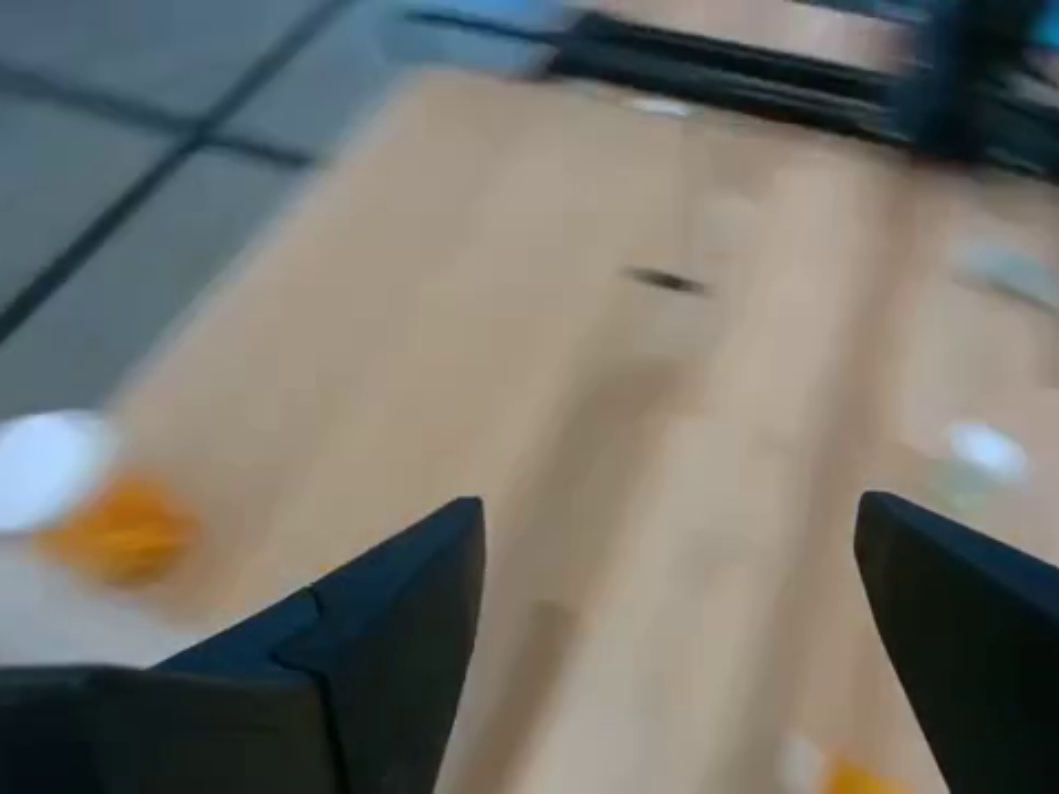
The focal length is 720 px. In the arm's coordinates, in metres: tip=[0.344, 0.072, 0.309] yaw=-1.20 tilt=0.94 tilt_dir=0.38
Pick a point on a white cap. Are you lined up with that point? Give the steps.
White cap: pixel (31, 466)
Going straight down, the gripper lands at: (635, 780)
Offset right in the picture ~ -0.206 m
Offset up in the picture ~ 0.070 m
Picture right, in the arm's axes = (cos(yaw), sin(yaw)) = (cos(-1.20), sin(-1.20)) = (0.362, -0.932)
Picture up, in the arm's axes = (-sin(yaw), cos(yaw)) = (0.932, 0.362)
Move = offset right * picture right + offset up * picture up = -0.206 * (0.362, -0.932) + 0.070 * (0.932, 0.362) = (-0.009, 0.217) m
Goal = tip + move = (0.344, 0.072) + (-0.009, 0.217) = (0.335, 0.289) m
Distance to move = sqrt((-0.009)**2 + 0.217**2) = 0.217 m
Lined up (within 0.02 m)? 0.217 >= 0.02, so no
